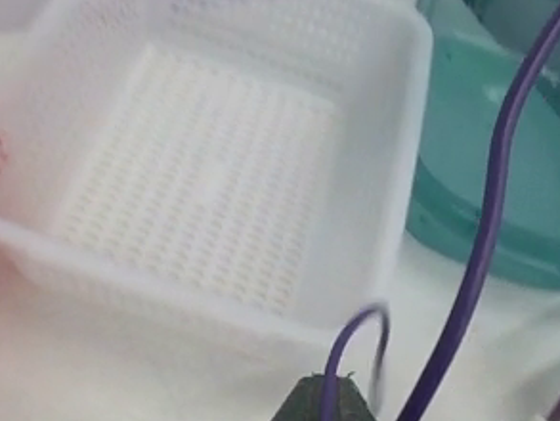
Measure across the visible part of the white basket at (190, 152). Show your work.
Real size ≈ 26.6 cm
Edge pixels: (18, 61), (403, 215)
Size in pixels = √((403 − 18)² + (215 − 61)²) = 415 px
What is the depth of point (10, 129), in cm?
45.7
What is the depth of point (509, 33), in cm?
83.4
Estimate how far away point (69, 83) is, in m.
0.538
